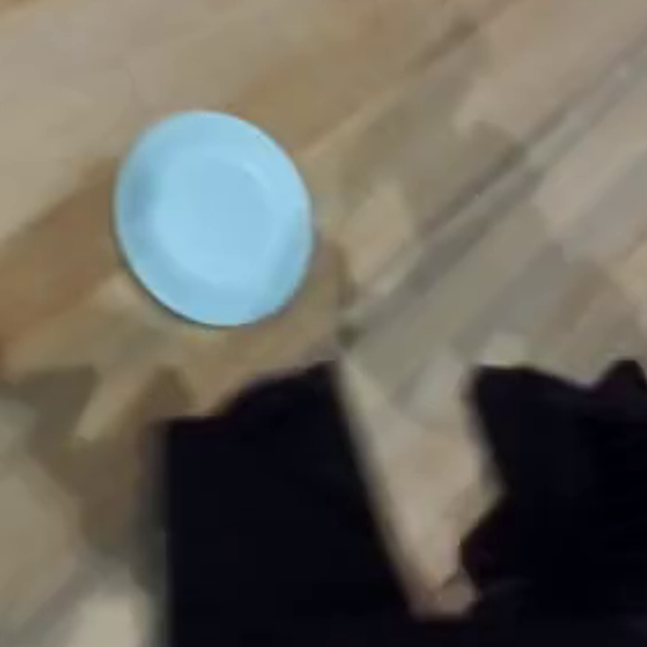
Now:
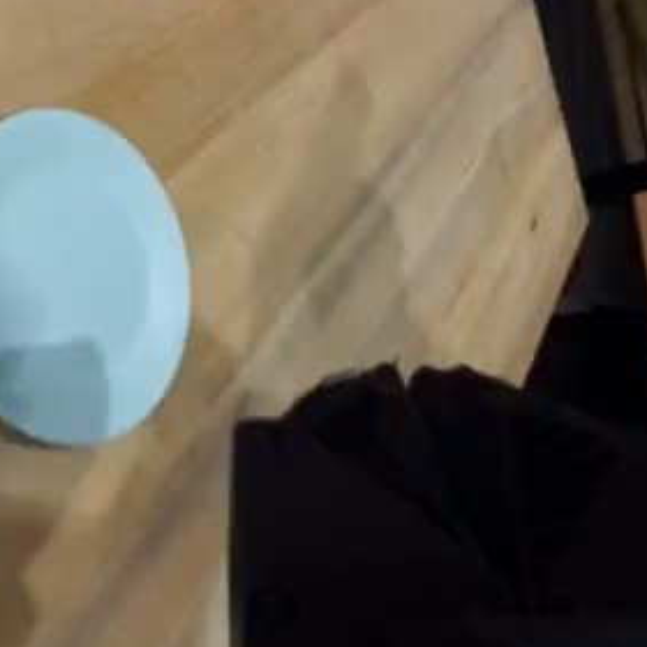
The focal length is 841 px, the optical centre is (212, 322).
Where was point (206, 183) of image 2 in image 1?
[336, 154]
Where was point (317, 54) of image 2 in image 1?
[451, 48]
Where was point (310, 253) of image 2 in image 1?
[443, 206]
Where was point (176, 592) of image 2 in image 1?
hidden
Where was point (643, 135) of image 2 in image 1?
out of view
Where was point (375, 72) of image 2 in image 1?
[522, 55]
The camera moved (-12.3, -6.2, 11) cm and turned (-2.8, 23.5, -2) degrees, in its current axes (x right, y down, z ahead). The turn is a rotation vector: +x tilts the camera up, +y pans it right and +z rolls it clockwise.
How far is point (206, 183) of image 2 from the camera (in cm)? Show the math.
In image 1: (336, 154)
Lens distortion: small
Without the rotation = (336, 154) rotated by (2.8, -23.5, 2) degrees = (-9, 104)
Parallax in x = -9 - 206 = -215 px
Pixels from centre = -9 - 212 = -221 px
Depth = (focal length * move right - pixels from centre * move ahead) / parallax = (841 * (-12.3) - (-221) * 11) / (-215) = (-10344.3 - (-2431)) / (-215) = -7913.3 / (-215) = 36.8 cm
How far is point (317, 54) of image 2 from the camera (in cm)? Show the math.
In image 1: (451, 48)
Lens distortion: small
Without the rotation = (451, 48) rotated by (2.8, -23.5, 2) degrees = (110, 13)
Parallax in x = 110 - 317 = -207 px
Pixels from centre = 110 - 212 = -102 px
Depth = (focal length * move right - pixels from centre * move ahead) / parallax = (841 * (-12.3) - (-102) * 11) / (-207) = (-10344.3 - (-1122)) / (-207) = -9222.3 / (-207) = 44.6 cm
